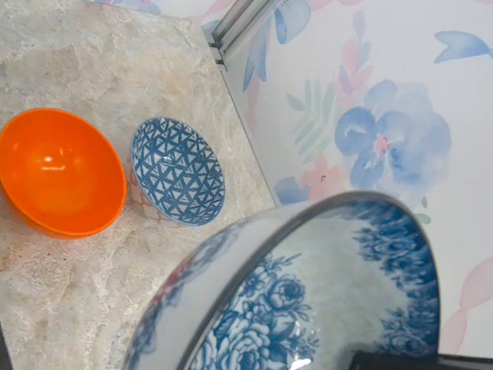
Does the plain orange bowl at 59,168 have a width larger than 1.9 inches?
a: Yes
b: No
a

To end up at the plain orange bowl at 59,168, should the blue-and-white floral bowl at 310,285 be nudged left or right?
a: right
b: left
b

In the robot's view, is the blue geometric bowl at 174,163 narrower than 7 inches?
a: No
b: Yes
b

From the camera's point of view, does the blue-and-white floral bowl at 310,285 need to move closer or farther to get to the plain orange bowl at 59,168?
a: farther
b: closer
a

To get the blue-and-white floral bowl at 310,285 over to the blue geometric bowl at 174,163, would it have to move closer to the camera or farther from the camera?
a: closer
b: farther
b

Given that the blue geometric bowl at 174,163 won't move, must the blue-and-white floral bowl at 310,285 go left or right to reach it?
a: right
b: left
b

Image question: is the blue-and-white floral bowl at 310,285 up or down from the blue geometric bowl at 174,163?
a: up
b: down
b

